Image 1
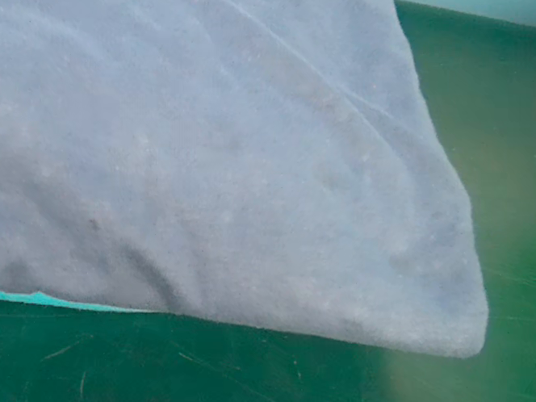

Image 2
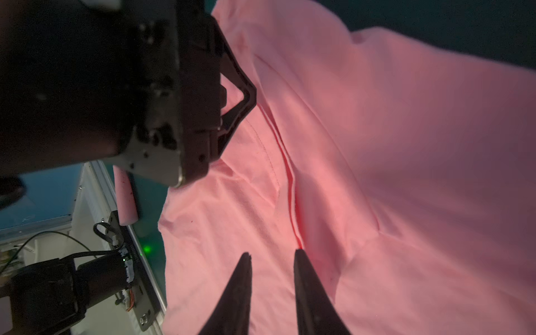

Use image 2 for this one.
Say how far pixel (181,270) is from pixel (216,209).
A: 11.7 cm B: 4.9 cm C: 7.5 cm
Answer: A
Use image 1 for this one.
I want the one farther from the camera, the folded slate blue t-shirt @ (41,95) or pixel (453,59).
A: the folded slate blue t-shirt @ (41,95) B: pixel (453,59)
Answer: B
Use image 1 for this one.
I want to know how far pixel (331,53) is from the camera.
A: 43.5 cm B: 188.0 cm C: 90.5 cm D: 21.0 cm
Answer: D
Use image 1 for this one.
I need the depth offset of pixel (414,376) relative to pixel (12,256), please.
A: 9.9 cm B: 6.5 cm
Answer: B
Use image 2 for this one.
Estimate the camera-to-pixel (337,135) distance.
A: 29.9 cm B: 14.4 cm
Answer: B
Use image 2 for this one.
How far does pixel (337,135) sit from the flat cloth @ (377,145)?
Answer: 2.8 cm
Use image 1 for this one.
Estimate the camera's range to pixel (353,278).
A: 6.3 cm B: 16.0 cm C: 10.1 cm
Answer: B
